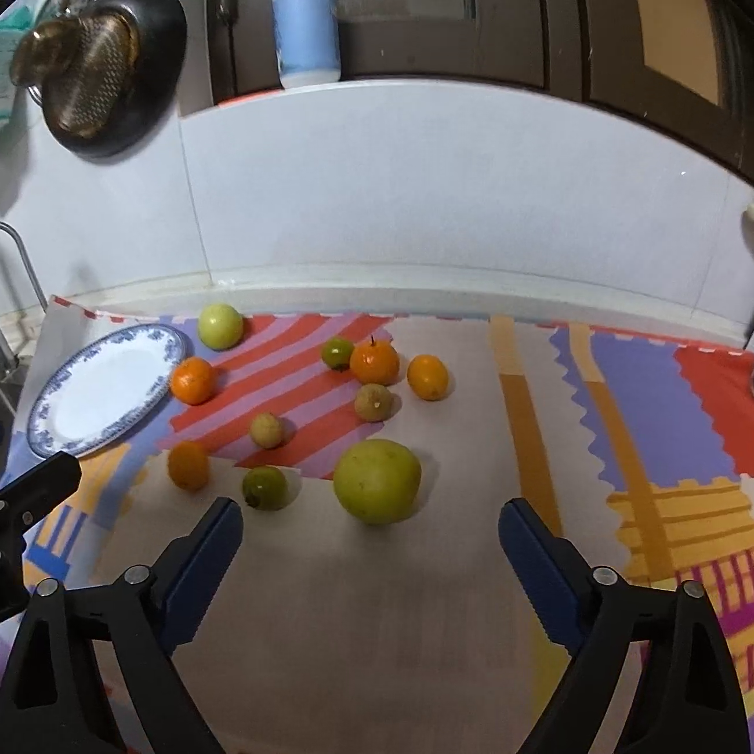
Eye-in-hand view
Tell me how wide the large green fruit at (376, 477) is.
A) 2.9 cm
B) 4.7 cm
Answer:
B
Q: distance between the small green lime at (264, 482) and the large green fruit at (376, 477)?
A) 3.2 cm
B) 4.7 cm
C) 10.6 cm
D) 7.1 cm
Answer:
D
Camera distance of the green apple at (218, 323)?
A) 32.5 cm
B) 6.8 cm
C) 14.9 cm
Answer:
A
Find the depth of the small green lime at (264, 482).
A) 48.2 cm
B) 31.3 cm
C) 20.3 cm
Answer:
C
